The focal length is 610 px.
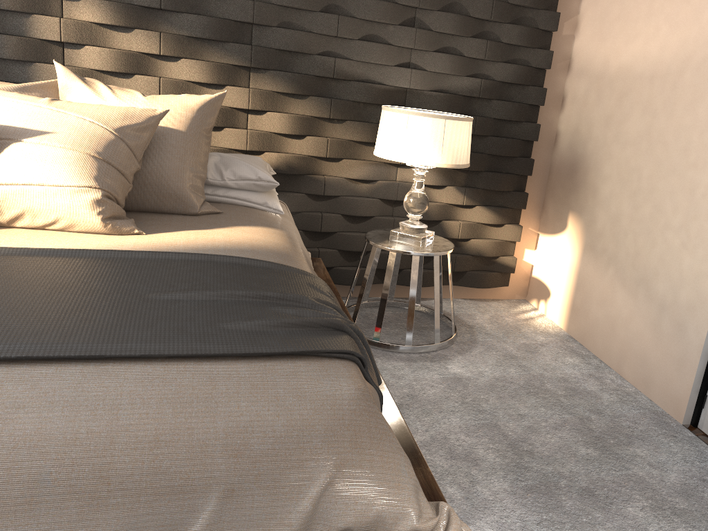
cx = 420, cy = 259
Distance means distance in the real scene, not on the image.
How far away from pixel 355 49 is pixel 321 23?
0.20 m

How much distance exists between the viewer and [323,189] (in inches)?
126

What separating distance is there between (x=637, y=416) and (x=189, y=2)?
106 inches

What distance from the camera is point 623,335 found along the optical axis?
293cm

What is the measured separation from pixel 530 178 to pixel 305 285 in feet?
7.10

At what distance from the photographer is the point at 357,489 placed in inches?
47.4

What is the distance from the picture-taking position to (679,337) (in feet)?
8.44

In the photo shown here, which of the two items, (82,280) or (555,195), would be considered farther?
(555,195)

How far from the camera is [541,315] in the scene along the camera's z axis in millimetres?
3630

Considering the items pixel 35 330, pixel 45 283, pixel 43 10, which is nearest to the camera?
pixel 35 330

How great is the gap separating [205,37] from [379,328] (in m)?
1.57

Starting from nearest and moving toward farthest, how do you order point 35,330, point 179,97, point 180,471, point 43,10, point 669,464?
point 180,471
point 35,330
point 669,464
point 179,97
point 43,10

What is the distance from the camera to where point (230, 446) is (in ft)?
3.76

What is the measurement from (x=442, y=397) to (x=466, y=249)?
127cm

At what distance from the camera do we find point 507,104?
3364 millimetres

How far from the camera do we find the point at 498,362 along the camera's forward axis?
2.90 m

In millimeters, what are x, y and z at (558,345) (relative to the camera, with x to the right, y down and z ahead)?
(725, 454, 3212)

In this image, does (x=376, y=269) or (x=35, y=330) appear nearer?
(x=35, y=330)

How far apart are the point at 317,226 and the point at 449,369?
3.52 ft

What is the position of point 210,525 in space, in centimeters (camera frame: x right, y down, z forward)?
(-38, 48, 110)

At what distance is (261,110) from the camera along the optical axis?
2.99 m

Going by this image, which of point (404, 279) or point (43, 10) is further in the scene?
point (404, 279)

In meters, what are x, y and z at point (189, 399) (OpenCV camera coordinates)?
(-0.45, 0.27, 1.19)
